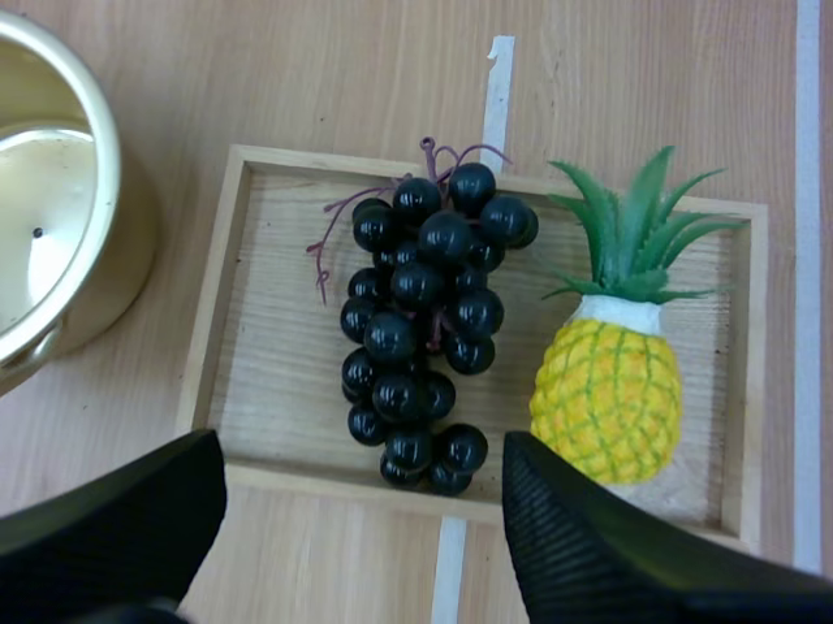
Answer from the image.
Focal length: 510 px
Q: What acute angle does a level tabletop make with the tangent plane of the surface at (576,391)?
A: 33°
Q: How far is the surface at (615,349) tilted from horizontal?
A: 17°
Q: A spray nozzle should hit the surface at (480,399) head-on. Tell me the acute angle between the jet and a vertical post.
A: 1°
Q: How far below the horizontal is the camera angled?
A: 81°
